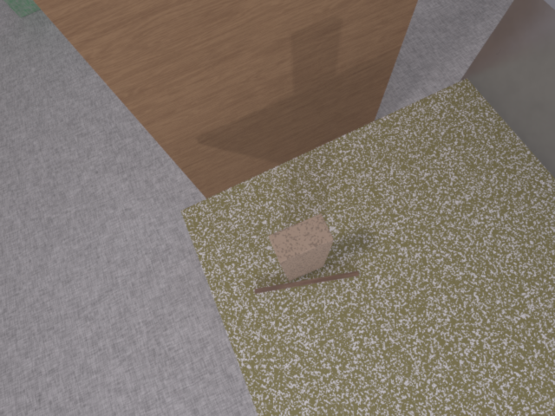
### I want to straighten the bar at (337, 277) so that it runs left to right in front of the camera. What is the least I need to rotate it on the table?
9 deg

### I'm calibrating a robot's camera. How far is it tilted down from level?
71 deg

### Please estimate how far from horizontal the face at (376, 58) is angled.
90 deg

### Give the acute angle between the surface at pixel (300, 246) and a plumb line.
90 deg

